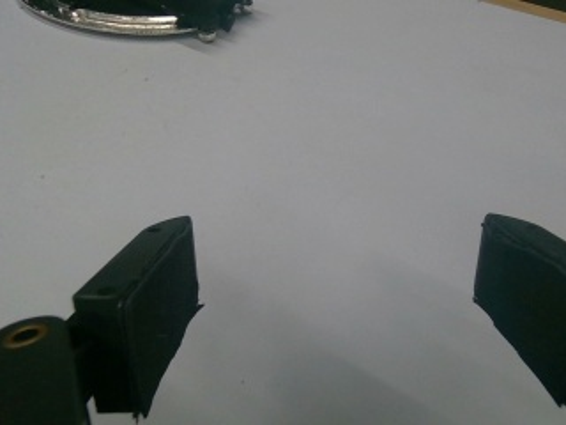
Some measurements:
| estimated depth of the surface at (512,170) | 19.8 centimeters |
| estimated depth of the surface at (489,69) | 27.1 centimeters |
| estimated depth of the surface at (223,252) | 15.5 centimeters |
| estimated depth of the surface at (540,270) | 7.2 centimeters |
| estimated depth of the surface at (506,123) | 22.8 centimeters |
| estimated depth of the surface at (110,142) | 19.5 centimeters |
